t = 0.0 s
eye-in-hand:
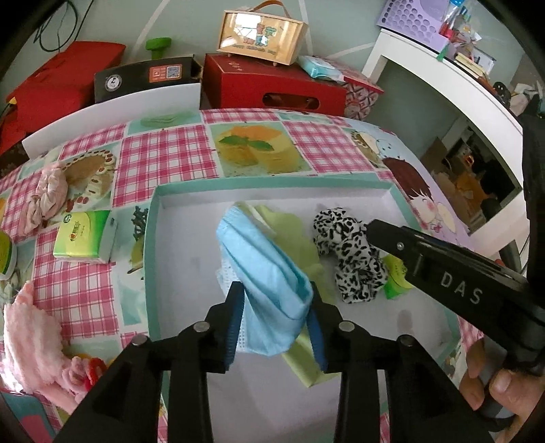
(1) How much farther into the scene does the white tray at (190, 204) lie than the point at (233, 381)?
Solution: 6.4 centimetres
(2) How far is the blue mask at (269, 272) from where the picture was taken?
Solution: 11.6 centimetres
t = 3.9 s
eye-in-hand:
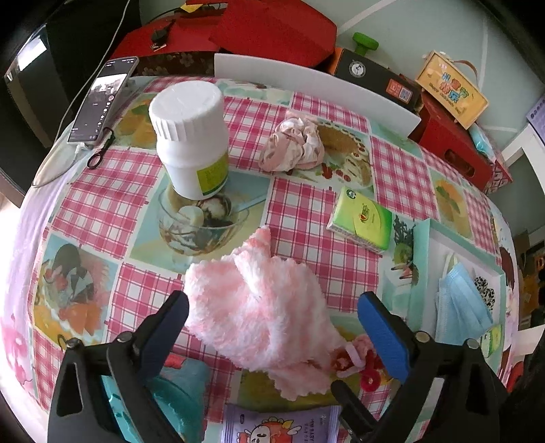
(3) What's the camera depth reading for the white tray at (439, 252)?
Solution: 21.1 centimetres
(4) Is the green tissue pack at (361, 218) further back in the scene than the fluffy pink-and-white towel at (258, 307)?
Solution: yes
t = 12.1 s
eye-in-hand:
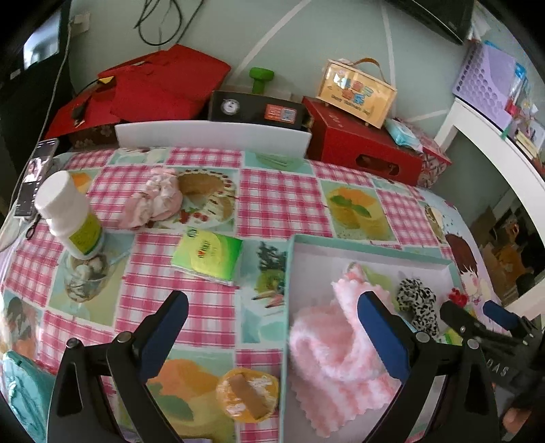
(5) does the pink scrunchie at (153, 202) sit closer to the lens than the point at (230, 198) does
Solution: yes
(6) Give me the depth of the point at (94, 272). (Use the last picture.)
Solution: 17.4 centimetres
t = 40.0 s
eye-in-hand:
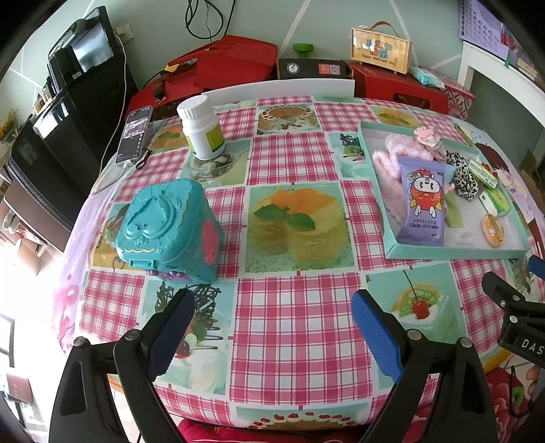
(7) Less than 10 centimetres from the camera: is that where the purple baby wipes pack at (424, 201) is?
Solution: no
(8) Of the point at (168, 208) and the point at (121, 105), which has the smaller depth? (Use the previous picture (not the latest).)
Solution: the point at (168, 208)
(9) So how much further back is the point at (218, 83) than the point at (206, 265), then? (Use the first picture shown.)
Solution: 16.4 centimetres
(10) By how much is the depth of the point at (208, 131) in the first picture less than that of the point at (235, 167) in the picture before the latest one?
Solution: 5.0 centimetres
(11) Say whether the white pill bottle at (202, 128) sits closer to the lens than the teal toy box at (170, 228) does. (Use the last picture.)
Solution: no
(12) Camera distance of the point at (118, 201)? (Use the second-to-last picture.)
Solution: 23.3 centimetres
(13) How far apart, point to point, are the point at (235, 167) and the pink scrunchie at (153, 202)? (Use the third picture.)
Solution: 13.9 centimetres
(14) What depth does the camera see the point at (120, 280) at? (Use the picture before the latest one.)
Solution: 17.7 centimetres
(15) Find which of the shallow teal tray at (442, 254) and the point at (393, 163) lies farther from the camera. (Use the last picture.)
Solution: the point at (393, 163)
